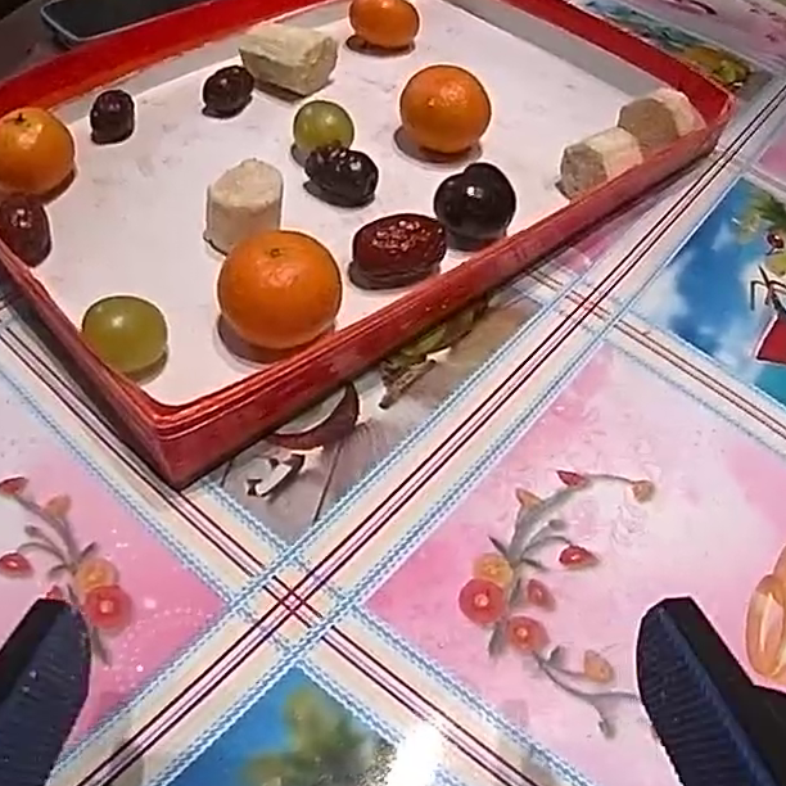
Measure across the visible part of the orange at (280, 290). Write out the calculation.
True size ≈ 3.6 cm
Endpoints: (217, 290), (340, 290)
Size in pixels = 340 − 217 = 123 px
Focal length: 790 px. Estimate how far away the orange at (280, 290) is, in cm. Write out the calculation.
Distance = focal length × true size ÷ size in pixels = 790 × 3.6 ÷ 123 = 23.1 cm
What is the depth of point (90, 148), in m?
0.303
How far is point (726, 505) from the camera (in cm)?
21.3
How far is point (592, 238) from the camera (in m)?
0.285
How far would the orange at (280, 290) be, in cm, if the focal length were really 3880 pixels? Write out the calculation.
Distance = focal length × true size ÷ size in pixels = 3880 × 3.6 ÷ 123 = 113.6 cm
